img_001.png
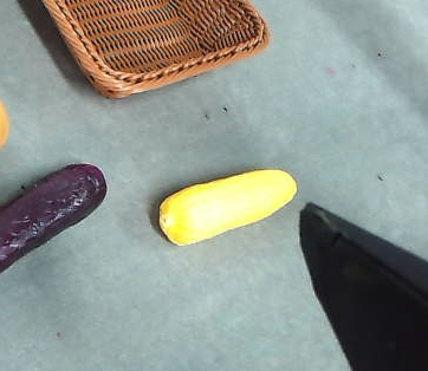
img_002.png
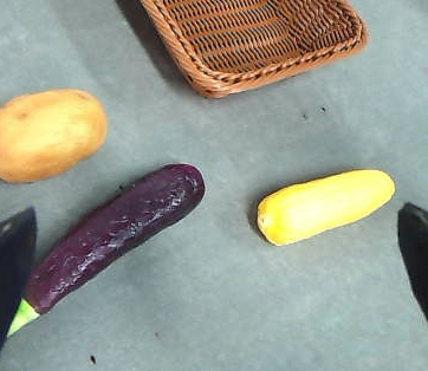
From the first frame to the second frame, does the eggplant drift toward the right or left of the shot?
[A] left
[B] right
[B]
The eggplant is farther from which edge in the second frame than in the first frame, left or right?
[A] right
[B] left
[B]
